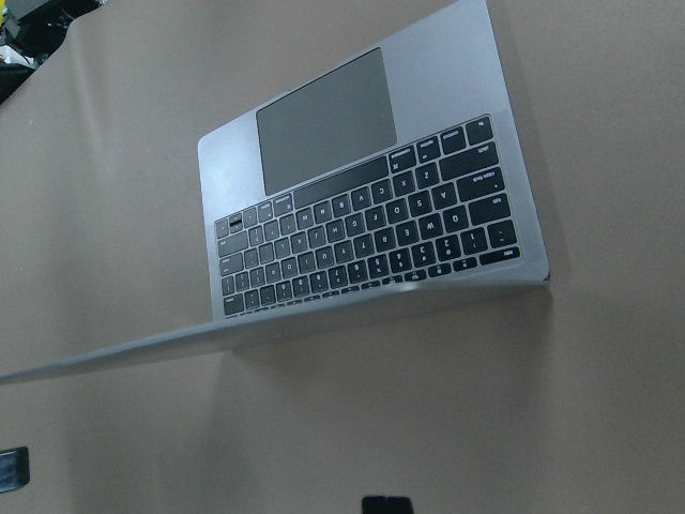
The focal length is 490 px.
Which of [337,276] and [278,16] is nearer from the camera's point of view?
[337,276]

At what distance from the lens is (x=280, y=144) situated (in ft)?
1.459

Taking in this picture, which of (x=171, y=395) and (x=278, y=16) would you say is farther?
(x=171, y=395)

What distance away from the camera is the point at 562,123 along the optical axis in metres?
0.320

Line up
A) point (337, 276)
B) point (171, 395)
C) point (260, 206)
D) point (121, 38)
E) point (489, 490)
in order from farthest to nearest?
1. point (121, 38)
2. point (171, 395)
3. point (260, 206)
4. point (337, 276)
5. point (489, 490)

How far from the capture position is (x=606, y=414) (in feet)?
0.955

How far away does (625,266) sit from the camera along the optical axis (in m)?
0.293

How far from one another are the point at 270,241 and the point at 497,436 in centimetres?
24.1

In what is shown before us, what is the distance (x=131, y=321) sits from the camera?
552mm

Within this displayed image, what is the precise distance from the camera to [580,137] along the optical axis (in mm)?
313

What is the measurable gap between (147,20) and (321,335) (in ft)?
1.472

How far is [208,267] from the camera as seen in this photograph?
19.34 inches

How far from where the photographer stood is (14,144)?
75.6cm

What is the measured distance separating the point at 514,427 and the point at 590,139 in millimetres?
189

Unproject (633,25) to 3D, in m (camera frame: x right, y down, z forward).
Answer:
(0.178, -0.141, 0.302)

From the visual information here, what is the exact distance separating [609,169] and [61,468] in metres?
0.668

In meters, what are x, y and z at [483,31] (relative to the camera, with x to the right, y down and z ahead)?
(0.098, -0.158, 0.349)

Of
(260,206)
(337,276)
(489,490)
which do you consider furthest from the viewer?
(260,206)

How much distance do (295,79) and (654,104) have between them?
286 millimetres

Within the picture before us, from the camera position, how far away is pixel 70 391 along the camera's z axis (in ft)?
1.992

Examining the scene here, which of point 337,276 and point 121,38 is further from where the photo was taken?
point 121,38

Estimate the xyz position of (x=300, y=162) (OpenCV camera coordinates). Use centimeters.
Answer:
(-3.8, -8.1, 42.9)

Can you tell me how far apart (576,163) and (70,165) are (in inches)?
24.40
